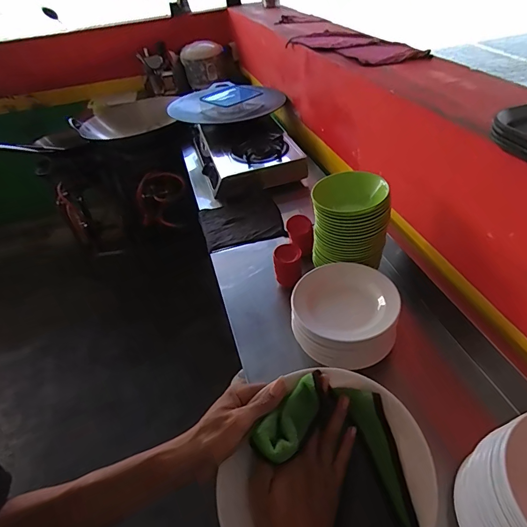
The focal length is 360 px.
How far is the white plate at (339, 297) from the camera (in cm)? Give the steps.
Edges: (290, 302), (401, 302)
Physical size ≈ 24.2 cm
Size in pixels = 401 − 290 = 111 px
Distance = focal length × physical size / size in pixels = 360 × 24.2 / 111 = 78.5 cm
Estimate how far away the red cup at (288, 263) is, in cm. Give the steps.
Edges: (287, 243), (288, 288)
Physical size ≈ 12.2 cm
Size in pixels = √((288 − 287)² + (288 − 243)²) = 45 px
Distance = focal length × physical size / size in pixels = 360 × 12.2 / 45 = 97.6 cm
